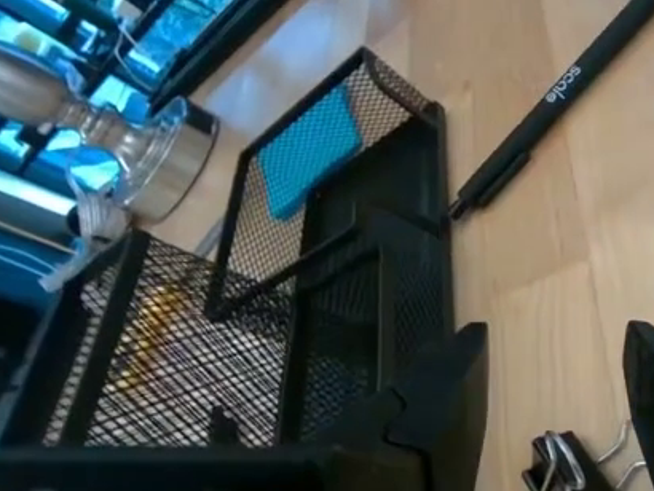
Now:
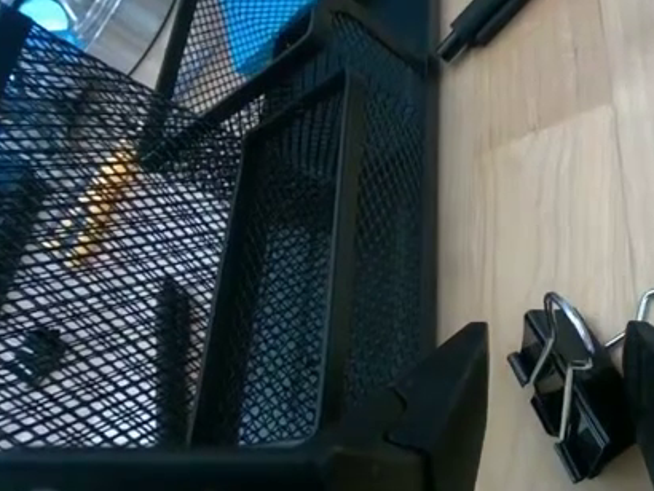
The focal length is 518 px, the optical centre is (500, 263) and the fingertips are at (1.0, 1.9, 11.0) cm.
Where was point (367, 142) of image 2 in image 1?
[396, 294]
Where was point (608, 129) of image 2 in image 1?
[587, 282]
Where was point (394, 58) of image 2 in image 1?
[413, 226]
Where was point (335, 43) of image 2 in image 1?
[370, 225]
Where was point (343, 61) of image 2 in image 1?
[376, 238]
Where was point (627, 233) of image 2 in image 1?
[606, 367]
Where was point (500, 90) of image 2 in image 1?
[500, 243]
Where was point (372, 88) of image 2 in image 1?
[399, 253]
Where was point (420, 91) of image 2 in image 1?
[436, 249]
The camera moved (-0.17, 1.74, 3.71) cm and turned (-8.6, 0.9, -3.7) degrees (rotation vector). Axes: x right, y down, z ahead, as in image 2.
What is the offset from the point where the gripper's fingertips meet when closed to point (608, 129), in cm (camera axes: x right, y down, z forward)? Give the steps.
In image 1: (587, 282)
Lens distortion: small
Without the rotation = (587, 282) rotated by (8.6, -0.9, 3.7) degrees = (580, 209)
Shift in y = 209 - 129 = 80 px
Pixels from centre = 209 - 263 = -54 px
Depth = (focal length * move down - pixels from centre * move ahead) / shift = (518 * 1.74 - (-54) * 3.71) / 80 = (901.32 - (-200.34)) / 80 = 1101.66 / 80 = 13.8 cm
Right of the camera = (x - centre x) * depth / focal length = (608 - 500) * 13.8 / 518 = 2.9 cm
Down from the camera = (y - centre y) * depth / focal length = (129 - 263) * 13.8 / 518 = -3.6 cm
Offset = (right, down, depth) - fingertips = (2.9, -3.6, 13.8) - (1.0, 1.9, 11.0) = (1.9, -5.5, 2.8) cm
Would the fingertips close on that exact spot? no
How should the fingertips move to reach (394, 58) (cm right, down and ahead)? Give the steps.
In image 1: (413, 226)
Lens distortion: small
Without the rotation = (413, 226) rotated by (8.6, -0.9, 3.7) degrees = (408, 140)
Shift in y = 140 - 58 = 82 px
Pixels from centre = 140 - 263 = -123 px
Depth = (focal length * move down - pixels from centre * move ahead) / shift = (518 * 1.74 - (-123) * 3.71) / 82 = (901.32 - (-456.33)) / 82 = 1357.65 / 82 = 16.6 cm
Right of the camera = (x - centre x) * depth / focal length = (394 - 500) * 16.6 / 518 = -3.4 cm
Down from the camera = (y - centre y) * depth / focal length = (58 - 263) * 16.6 / 518 = -6.6 cm
Offset = (right, down, depth) - fingertips = (-3.4, -6.6, 16.6) - (1.0, 1.9, 11.0) = (-4.4, -8.5, 5.6) cm
Would the fingertips close on that exact spot? no
